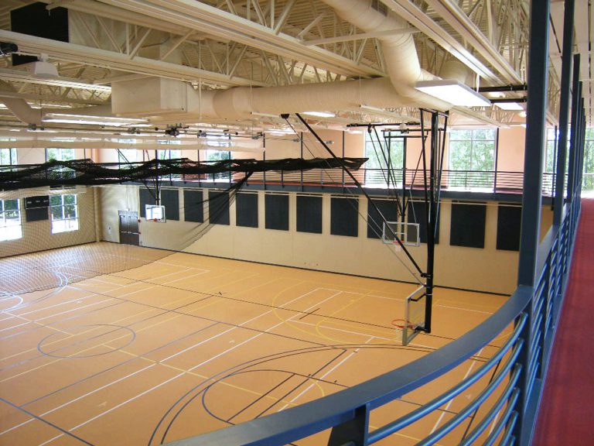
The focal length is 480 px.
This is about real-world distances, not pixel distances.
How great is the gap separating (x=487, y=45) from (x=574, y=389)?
4.96 m

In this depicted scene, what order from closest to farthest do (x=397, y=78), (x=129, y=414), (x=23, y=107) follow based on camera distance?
(x=397, y=78) → (x=129, y=414) → (x=23, y=107)

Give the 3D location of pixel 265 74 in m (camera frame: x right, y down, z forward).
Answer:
(-0.91, -4.29, 13.84)

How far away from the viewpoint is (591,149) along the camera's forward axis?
2508 centimetres

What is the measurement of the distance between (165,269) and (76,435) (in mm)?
14291

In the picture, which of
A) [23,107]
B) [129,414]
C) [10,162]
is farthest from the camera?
[10,162]

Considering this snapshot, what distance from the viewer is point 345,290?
18.7 meters

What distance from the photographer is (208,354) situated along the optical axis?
1258 centimetres

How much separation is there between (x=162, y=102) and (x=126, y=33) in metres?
2.26

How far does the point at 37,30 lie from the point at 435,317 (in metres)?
13.3

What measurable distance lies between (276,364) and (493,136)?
17481mm

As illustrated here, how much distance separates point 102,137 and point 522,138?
1855cm

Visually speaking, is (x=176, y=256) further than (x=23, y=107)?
Yes

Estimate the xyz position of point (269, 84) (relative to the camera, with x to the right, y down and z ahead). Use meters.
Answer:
(-0.69, -3.50, 12.05)

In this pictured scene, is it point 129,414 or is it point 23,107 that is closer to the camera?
point 129,414

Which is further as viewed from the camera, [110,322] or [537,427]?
[110,322]

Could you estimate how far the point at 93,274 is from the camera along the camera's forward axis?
21281 mm

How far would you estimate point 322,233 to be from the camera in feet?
71.3

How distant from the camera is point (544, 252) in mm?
3209

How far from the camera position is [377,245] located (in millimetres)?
20250

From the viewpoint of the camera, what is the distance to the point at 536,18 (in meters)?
2.65

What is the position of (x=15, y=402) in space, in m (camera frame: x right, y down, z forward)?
(-6.03, 3.84, 10.24)

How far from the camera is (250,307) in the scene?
54.5ft
